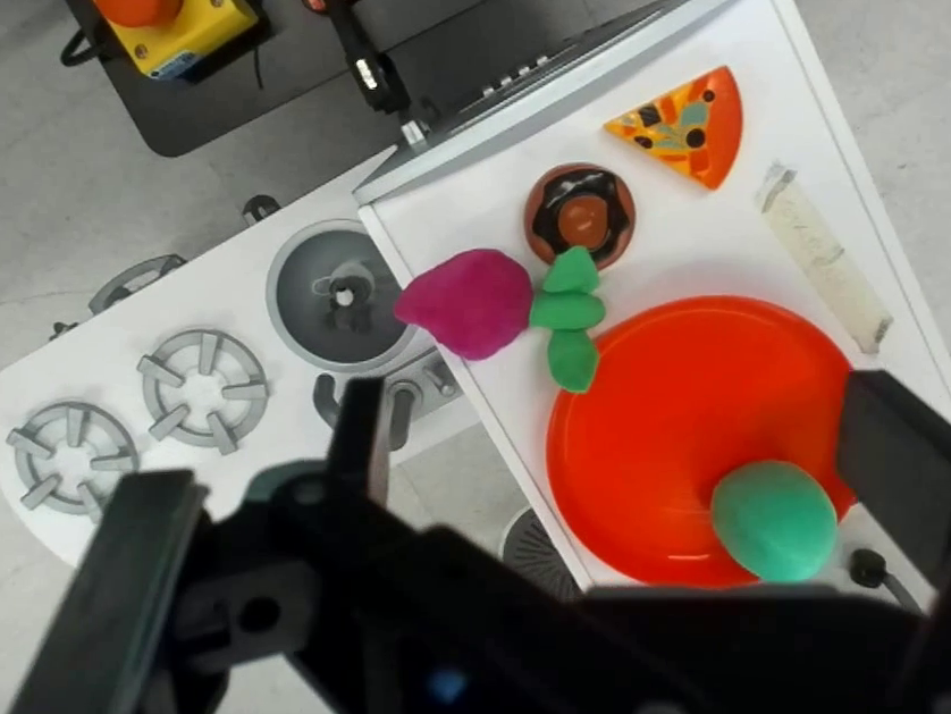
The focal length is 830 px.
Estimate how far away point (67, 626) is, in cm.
8.8
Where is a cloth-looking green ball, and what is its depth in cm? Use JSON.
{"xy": [773, 520], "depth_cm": 44.5}
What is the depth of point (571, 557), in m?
0.52
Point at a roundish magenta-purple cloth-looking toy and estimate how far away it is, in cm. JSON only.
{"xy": [473, 303], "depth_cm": 43.2}
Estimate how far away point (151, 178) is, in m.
1.29
